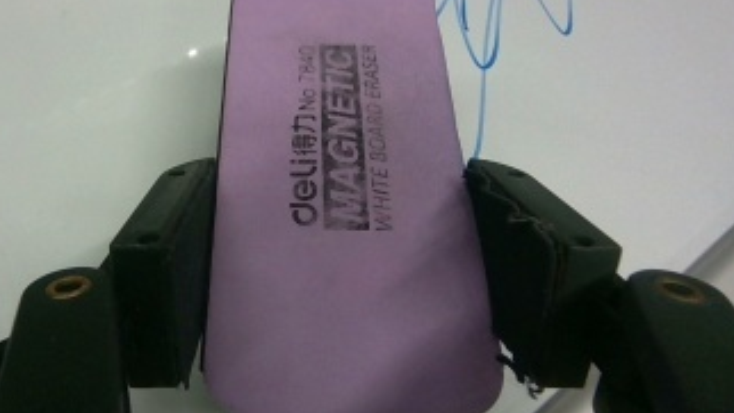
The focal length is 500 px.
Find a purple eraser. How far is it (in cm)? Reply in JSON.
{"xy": [352, 341], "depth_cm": 8.4}
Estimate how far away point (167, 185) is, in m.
0.09
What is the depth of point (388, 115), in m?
0.10
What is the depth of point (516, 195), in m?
0.09
